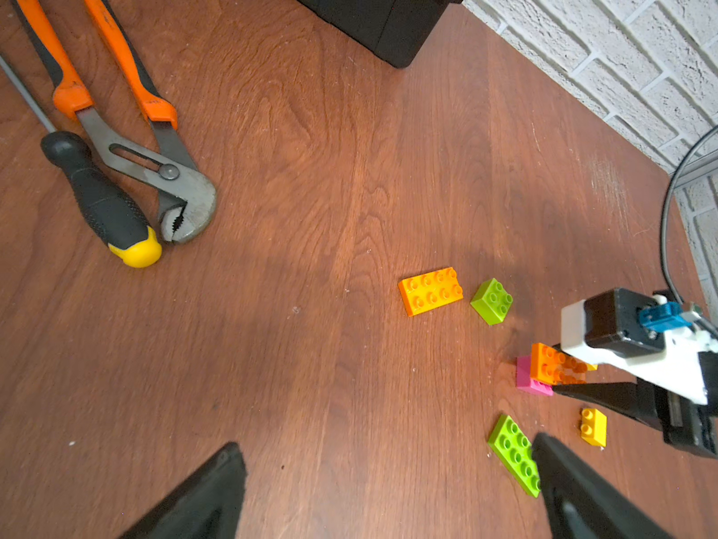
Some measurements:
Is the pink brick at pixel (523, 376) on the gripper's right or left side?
Right.
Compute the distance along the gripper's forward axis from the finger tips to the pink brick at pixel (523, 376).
17.5 centimeters.
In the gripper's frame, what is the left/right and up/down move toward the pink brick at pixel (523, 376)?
13.5 centimeters right, 14.0 centimeters down.
